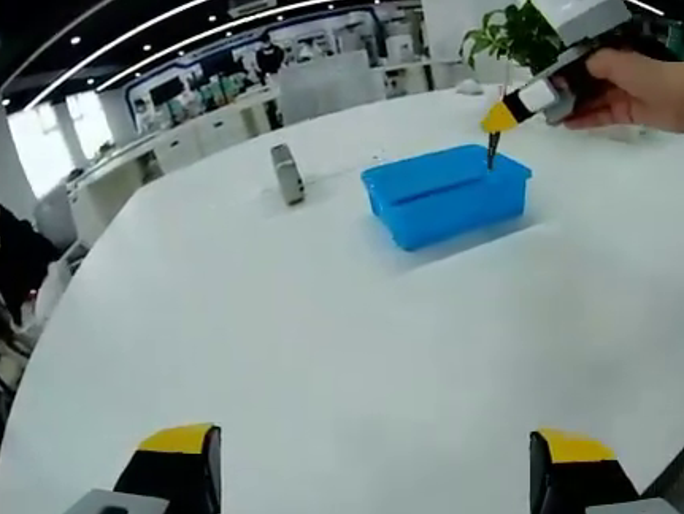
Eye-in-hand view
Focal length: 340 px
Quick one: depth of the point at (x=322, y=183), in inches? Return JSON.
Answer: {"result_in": 21.4}
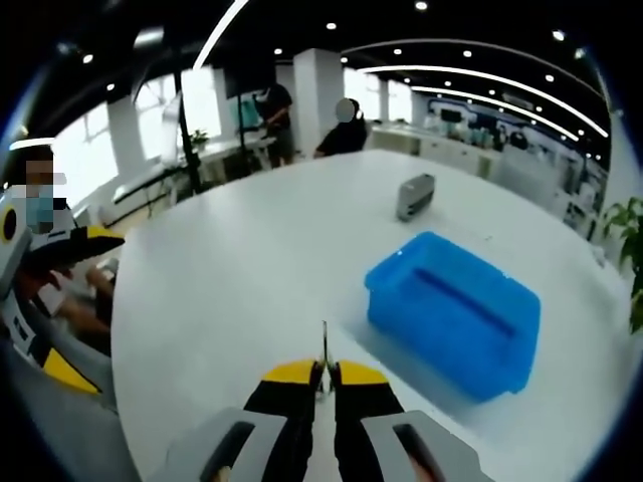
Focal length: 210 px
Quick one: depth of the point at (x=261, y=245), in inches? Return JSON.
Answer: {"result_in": 12.6}
